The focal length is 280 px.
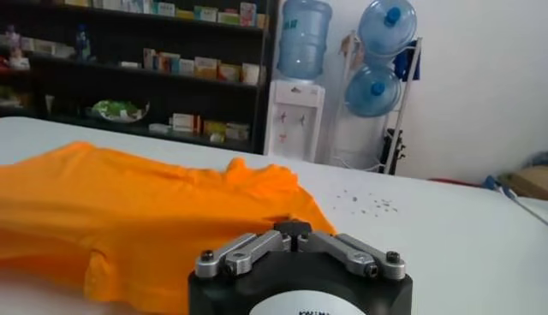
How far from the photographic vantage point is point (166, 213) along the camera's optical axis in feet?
1.283

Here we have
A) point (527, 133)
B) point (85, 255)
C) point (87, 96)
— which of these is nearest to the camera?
point (85, 255)

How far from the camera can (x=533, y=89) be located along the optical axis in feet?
5.680

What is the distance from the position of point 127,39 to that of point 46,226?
76.76 inches

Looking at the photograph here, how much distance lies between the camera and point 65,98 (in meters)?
1.953

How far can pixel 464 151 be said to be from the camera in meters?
1.903

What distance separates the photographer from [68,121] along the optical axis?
5.864 feet

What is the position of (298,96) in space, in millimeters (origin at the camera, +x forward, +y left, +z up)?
(1501, -113, 334)

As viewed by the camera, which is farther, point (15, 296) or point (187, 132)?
point (187, 132)

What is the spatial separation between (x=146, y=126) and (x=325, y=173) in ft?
5.386

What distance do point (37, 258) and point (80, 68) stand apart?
7.135 ft

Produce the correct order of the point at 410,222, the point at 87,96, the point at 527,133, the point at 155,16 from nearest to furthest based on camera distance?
the point at 410,222
the point at 155,16
the point at 527,133
the point at 87,96

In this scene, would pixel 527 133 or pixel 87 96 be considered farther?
pixel 87 96

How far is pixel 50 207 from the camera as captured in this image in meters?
0.370

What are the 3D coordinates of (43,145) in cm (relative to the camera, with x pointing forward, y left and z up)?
(57.1, 48.1, 2.8)

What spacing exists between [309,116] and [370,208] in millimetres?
1131

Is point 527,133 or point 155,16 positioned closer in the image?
point 155,16

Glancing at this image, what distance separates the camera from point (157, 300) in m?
0.246

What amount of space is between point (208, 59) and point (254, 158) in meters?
1.358

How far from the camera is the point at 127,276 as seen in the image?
0.265 m

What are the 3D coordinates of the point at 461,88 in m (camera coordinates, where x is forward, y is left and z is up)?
(1.774, -1.173, 0.447)

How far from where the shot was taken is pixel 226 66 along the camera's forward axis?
1780mm

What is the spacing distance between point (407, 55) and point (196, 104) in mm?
1351
